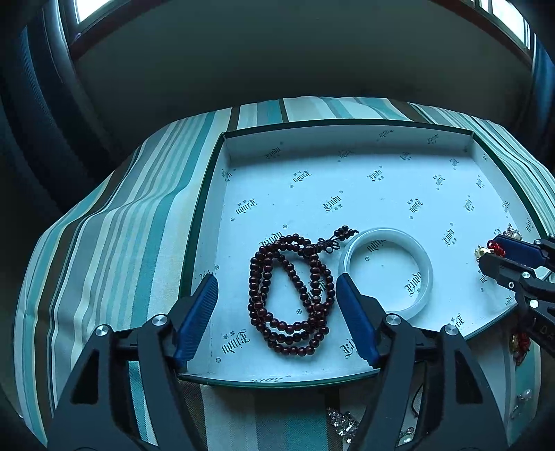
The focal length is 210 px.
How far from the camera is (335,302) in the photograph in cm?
12.5

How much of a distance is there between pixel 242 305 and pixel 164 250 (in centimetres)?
8.8

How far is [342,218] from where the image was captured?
163 mm

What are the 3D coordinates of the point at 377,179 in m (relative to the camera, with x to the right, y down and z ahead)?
(0.095, -0.043, 0.184)

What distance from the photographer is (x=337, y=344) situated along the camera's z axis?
109 mm

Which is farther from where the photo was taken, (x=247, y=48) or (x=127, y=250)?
(x=247, y=48)

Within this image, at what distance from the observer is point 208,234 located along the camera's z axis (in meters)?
0.150

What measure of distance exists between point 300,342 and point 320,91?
64.7 cm

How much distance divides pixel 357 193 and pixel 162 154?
0.988 ft

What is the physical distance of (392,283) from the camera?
0.126 m

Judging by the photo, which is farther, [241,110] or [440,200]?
[241,110]

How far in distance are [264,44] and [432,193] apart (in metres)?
0.548

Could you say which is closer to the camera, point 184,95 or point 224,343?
point 224,343

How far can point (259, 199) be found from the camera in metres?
0.185

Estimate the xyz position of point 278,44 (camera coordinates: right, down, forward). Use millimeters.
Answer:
(1, -483, 419)

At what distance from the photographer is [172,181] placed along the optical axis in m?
0.246

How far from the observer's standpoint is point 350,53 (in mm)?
436
